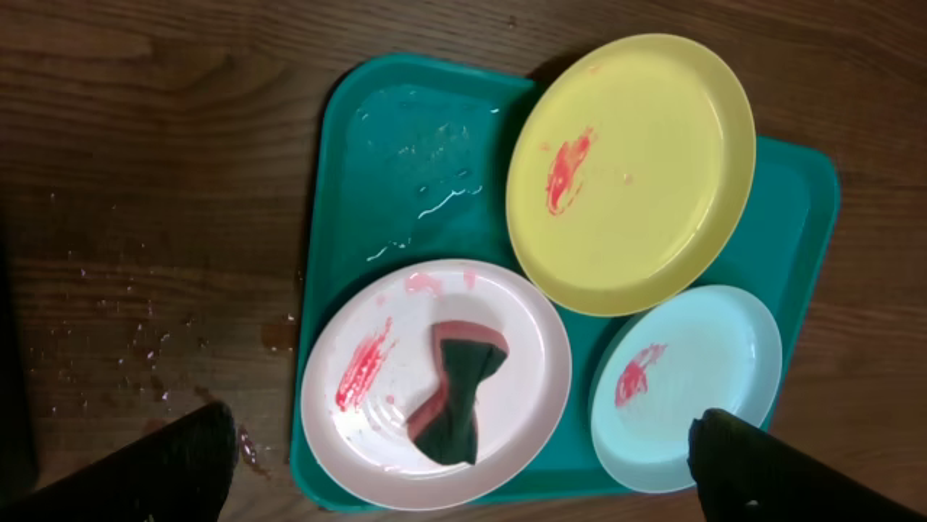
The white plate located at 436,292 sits 22 centimeters from the gripper's fingertips.
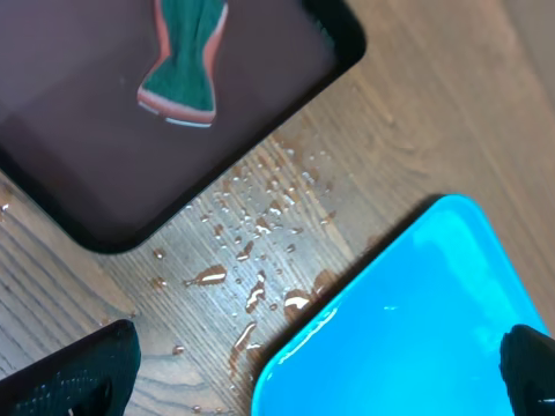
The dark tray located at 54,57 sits 27 centimeters from the gripper's fingertips.
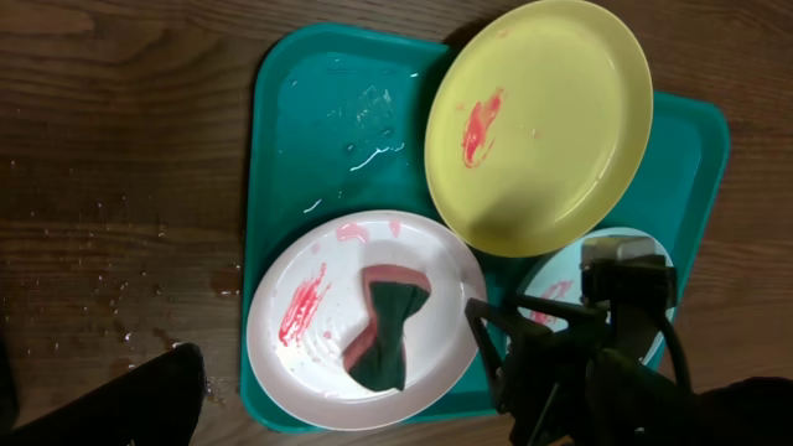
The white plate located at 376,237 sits 21 centimeters from the gripper's fingertips.
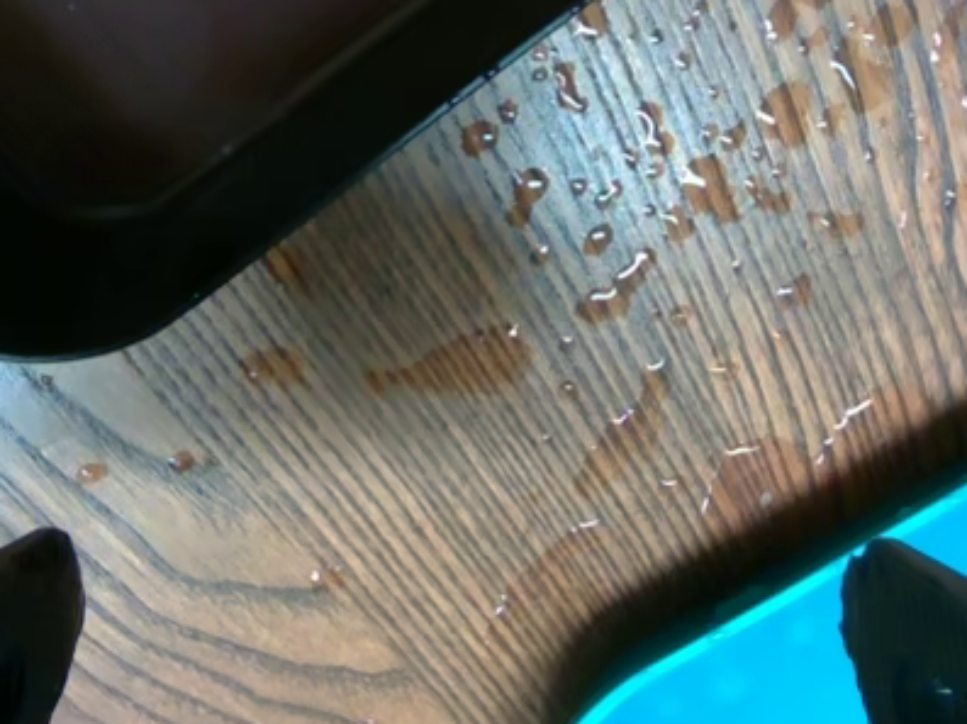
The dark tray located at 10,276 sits 7 centimeters from the gripper's fingertips.
